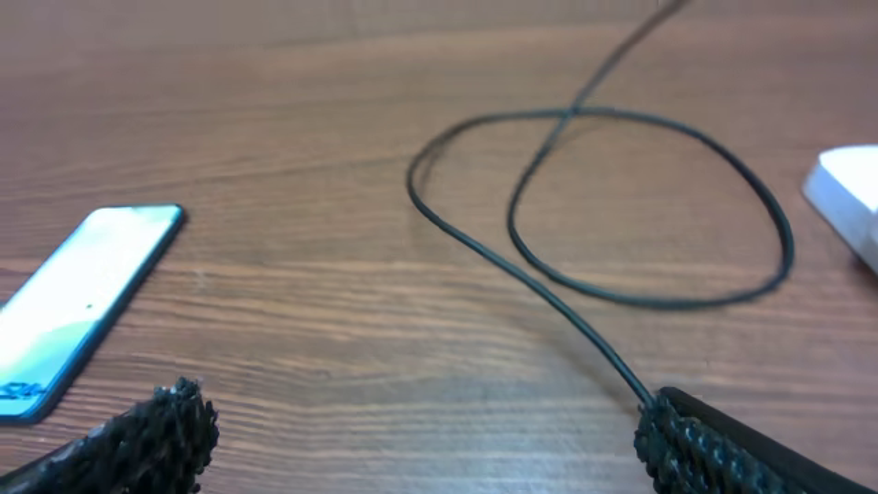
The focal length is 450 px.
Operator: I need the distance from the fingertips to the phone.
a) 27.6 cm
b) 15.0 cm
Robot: a
